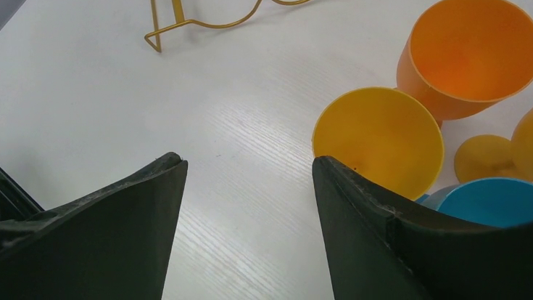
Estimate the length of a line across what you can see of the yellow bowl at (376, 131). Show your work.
Physical size: about 8.2 cm
Edge pixels: (325, 109), (441, 161)
Size in the image = sqrt((441 - 325)^2 + (161 - 109)^2) = 127 px
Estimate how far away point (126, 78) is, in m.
0.455
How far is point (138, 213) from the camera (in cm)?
9.2
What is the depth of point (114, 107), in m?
0.446
